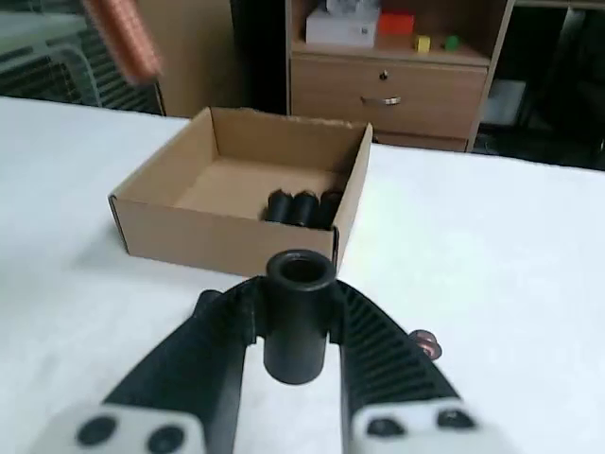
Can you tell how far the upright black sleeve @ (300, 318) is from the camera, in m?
0.120m
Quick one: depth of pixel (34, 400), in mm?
213mm
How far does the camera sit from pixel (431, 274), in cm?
27.8cm
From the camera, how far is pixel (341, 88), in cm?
101.1cm
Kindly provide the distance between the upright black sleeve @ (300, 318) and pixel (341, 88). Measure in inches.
37.7in
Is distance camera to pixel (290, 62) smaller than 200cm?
yes
